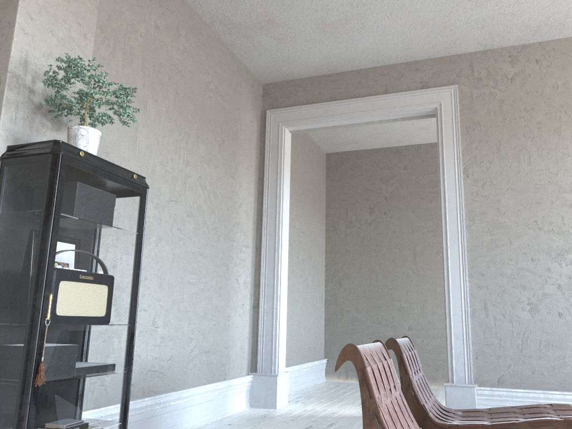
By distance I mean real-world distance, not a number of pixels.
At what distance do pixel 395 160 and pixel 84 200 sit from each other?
5627mm

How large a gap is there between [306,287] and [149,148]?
3.41 m

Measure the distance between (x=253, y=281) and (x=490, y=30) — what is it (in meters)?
3.17

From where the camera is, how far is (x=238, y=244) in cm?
464

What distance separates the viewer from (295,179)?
20.3 feet

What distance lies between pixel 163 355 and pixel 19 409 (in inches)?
70.4

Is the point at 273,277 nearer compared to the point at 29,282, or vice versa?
the point at 29,282

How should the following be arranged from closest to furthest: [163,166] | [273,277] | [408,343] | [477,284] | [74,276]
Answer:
[74,276] → [408,343] → [163,166] → [477,284] → [273,277]

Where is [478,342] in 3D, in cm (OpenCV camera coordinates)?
(143, 107, 413)

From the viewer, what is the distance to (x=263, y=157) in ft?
17.0

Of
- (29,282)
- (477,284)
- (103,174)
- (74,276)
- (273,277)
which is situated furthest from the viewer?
(273,277)

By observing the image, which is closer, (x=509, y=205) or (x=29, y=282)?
(x=29, y=282)

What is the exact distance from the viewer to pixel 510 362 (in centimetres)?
402

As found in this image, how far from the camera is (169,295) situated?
11.7ft

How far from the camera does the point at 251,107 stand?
5062mm

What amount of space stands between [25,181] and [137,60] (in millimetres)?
1708

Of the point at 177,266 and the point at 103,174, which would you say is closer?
the point at 103,174

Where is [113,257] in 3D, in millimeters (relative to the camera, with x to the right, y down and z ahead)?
(-843, 188, 2153)

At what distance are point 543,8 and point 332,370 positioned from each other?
499 centimetres

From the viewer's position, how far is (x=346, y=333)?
687 centimetres

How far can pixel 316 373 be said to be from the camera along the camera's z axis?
6.51 m

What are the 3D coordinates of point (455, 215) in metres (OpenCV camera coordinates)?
(1.31, 0.01, 4.38)

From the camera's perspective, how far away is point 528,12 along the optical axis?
13.3 feet
